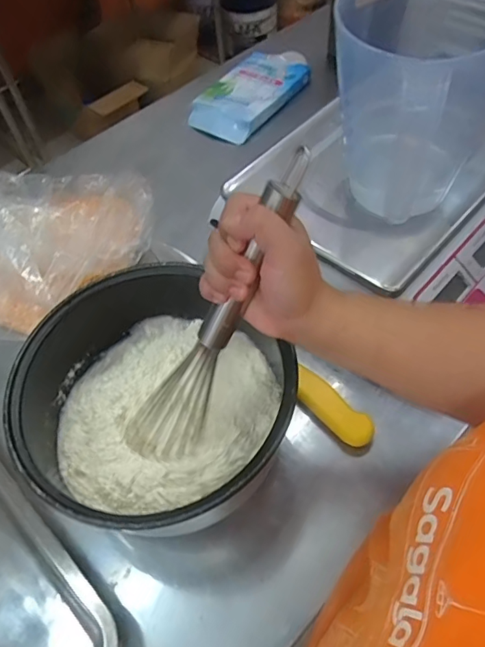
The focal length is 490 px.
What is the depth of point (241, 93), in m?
0.796
